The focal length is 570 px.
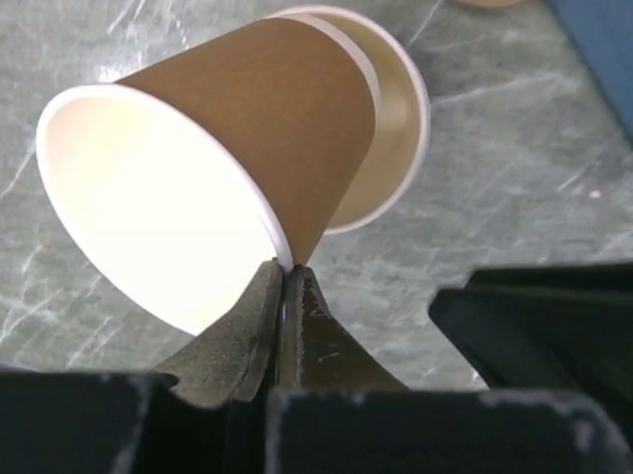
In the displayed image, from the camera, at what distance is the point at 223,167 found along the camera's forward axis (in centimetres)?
13.0

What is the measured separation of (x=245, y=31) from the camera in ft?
0.61

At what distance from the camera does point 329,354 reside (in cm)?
8.8

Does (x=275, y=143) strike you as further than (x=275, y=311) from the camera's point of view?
Yes

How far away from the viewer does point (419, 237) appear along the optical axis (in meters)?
0.36

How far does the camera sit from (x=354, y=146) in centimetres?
18.1

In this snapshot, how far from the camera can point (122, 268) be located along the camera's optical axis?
186mm

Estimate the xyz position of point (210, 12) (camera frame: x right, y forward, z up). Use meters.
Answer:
(-0.058, 0.304, 0.123)

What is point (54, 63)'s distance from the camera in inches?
12.53

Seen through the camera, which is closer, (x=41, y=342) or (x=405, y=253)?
(x=405, y=253)

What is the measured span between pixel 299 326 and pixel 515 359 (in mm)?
110

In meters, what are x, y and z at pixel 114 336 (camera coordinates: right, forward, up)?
(-0.141, 0.400, -0.069)

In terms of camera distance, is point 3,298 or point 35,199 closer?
point 35,199

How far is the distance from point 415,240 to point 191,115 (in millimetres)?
250

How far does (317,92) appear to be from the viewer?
166 mm

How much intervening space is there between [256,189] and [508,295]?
0.10 meters

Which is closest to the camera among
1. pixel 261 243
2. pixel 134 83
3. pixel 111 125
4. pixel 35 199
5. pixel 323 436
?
pixel 323 436

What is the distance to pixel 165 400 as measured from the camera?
40 mm

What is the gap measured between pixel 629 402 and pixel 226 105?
0.456 feet

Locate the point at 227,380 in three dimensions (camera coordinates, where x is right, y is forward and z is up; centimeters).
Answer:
(-1.2, 7.7, -1.9)

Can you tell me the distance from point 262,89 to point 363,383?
9.6 cm

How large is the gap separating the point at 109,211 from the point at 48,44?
7.39 inches

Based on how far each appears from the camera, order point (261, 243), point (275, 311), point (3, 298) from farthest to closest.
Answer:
point (3, 298) → point (261, 243) → point (275, 311)
